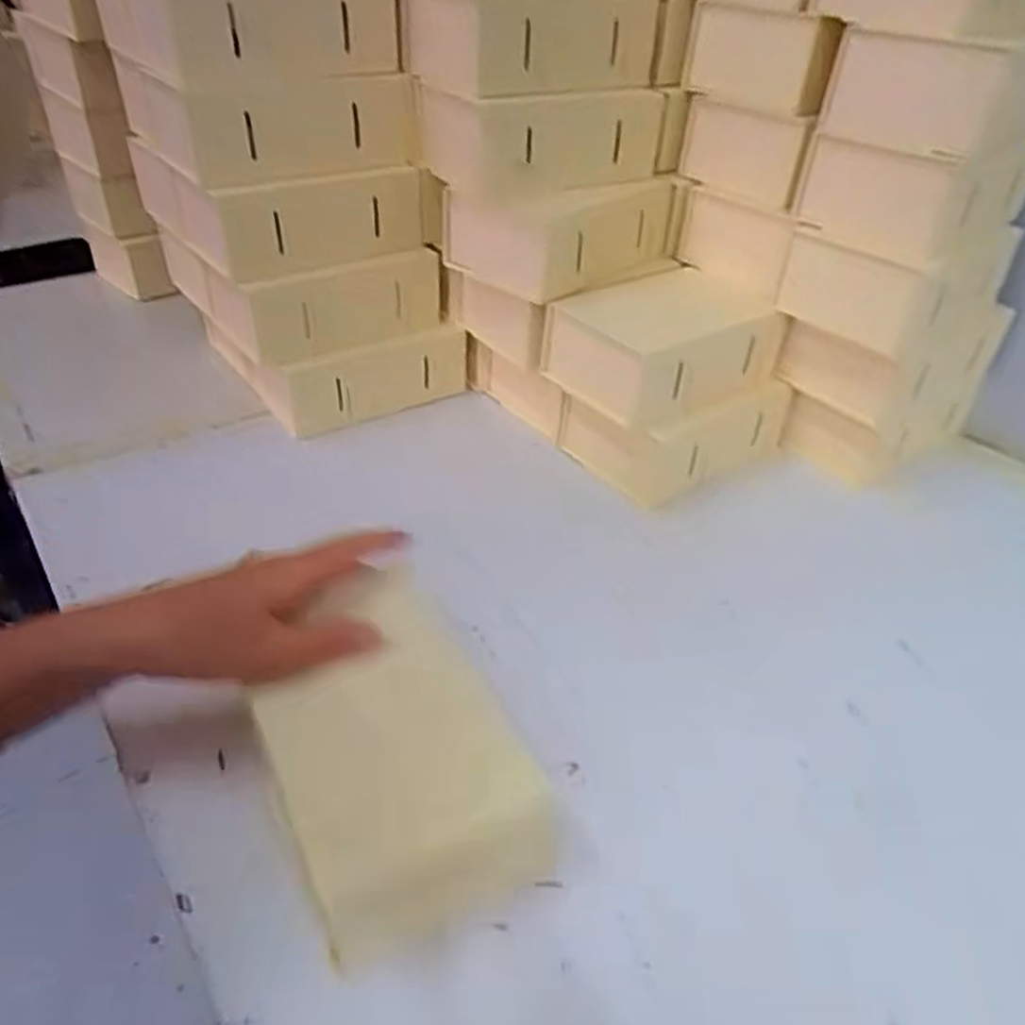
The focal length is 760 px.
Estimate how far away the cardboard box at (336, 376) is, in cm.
68.1
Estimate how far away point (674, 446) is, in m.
0.571
